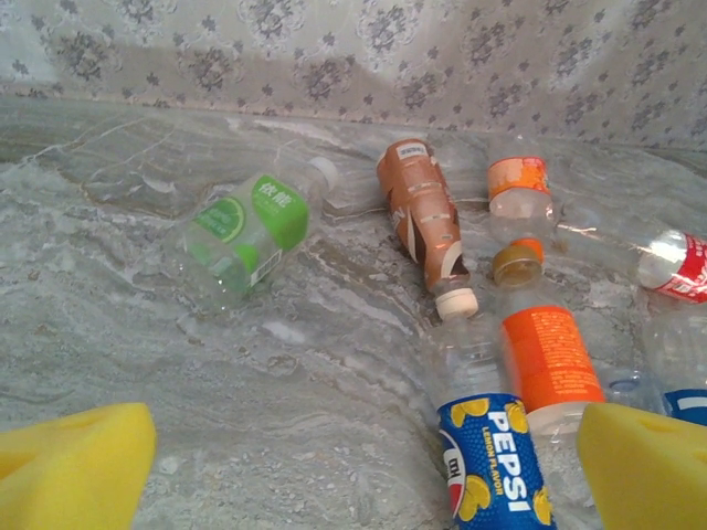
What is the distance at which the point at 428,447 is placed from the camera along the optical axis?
30.0 centimetres

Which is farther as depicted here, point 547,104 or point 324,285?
point 547,104

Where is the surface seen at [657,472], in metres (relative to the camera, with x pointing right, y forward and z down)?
(0.048, 0.069, 0.033)

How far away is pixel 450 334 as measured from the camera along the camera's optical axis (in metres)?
0.323

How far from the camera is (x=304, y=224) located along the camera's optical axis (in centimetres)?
34.5

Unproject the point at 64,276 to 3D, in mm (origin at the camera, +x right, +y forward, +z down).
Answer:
(-215, 313, 8)

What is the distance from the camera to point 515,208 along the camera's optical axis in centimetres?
41.0

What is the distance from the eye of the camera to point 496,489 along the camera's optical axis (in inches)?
9.37

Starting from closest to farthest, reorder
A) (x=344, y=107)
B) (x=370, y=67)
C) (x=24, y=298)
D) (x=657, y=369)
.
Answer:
1. (x=24, y=298)
2. (x=657, y=369)
3. (x=370, y=67)
4. (x=344, y=107)

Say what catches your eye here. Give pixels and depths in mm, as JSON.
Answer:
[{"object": "Pepsi bottle", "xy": [494, 464], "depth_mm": 245}]

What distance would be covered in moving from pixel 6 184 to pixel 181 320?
0.192 metres

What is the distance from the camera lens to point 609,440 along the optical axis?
0.269 ft

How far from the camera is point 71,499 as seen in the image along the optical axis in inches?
2.72

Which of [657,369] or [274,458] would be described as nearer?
[274,458]

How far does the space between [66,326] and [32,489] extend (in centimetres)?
27.8

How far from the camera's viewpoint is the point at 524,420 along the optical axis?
0.268 metres

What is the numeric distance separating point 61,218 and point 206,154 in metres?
0.136
